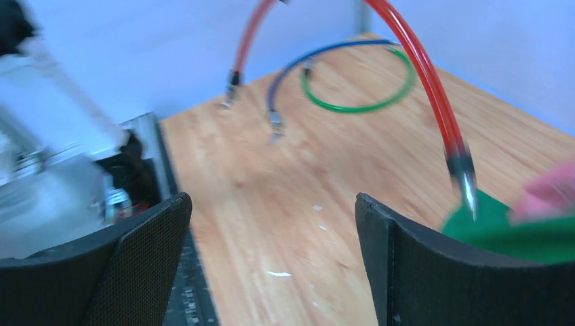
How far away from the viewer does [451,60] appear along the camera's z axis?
71.5 cm

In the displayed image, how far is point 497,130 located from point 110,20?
0.869m

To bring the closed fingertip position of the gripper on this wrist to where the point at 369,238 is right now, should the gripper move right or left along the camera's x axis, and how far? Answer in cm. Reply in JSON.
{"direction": "right", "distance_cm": 4.2}

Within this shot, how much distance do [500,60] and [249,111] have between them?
1.880ft

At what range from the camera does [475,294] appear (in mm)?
56

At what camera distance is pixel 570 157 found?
51.1cm

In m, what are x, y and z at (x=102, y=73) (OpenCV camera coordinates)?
(-0.455, -0.219, 0.723)

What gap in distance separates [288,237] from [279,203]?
0.243ft

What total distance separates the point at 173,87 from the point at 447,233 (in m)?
0.746

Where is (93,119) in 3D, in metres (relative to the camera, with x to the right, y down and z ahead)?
(-0.306, -0.066, 0.464)

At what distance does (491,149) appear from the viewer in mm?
552

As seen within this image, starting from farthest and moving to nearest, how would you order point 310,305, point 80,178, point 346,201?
point 80,178 > point 346,201 > point 310,305

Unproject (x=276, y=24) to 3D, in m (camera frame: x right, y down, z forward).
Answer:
(-0.022, -0.392, 0.830)

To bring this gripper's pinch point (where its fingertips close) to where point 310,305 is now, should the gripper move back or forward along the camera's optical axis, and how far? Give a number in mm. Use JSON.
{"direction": "forward", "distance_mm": 277}

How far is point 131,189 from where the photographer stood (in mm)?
571

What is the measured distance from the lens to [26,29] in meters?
0.383

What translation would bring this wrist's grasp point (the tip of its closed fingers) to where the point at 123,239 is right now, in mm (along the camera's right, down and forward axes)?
(-42, 4, -63)

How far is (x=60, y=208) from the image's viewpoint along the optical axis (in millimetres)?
650

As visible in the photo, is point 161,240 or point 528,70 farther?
point 528,70

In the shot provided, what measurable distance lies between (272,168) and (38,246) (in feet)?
1.647

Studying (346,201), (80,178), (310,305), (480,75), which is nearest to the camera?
(310,305)

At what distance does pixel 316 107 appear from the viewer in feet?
2.386

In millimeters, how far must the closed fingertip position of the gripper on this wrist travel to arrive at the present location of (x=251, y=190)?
447

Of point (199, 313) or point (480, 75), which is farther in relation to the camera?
point (480, 75)

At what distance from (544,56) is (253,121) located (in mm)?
598

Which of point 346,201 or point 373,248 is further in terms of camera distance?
point 346,201

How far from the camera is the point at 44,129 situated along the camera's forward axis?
0.766m
